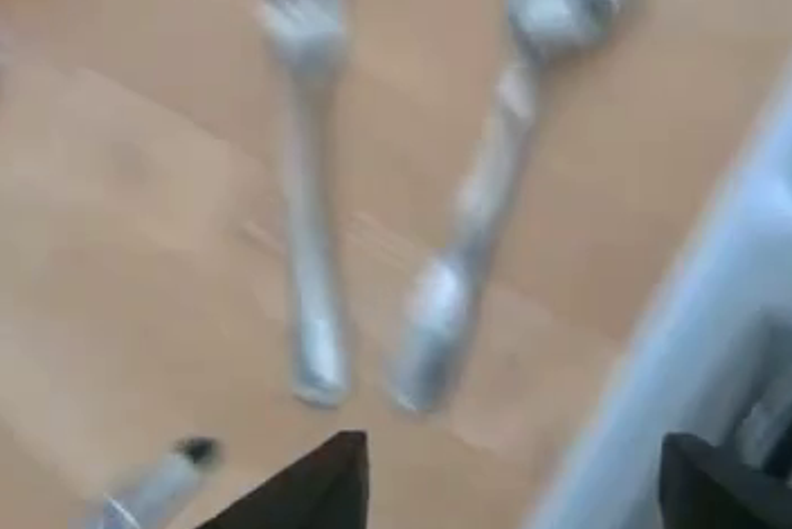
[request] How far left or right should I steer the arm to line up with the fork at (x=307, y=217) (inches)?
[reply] Should be 2.4 in to the left.
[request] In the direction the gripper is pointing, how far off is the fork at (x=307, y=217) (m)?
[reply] 0.156 m.
